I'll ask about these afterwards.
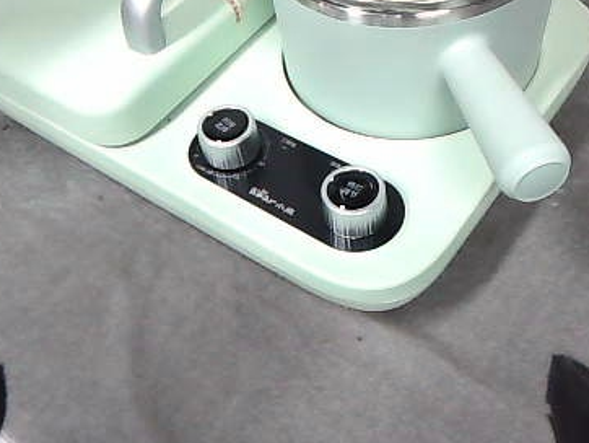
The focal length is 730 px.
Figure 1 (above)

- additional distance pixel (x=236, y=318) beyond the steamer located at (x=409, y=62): 5.7 cm
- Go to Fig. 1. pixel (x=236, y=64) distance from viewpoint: 46.1 cm
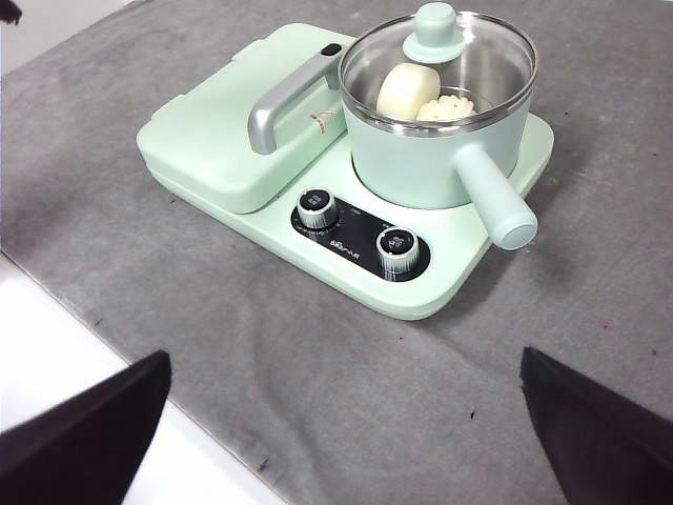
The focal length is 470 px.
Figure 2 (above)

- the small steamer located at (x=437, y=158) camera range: 35.9 cm
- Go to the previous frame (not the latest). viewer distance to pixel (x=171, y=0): 43.1 cm
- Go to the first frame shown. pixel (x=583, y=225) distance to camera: 43.0 cm
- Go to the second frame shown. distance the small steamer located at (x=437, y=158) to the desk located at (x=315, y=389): 20.6 cm
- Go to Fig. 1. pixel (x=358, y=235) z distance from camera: 37.2 cm
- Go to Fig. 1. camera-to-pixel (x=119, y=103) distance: 41.3 cm
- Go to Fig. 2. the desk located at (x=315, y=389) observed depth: 38.2 cm
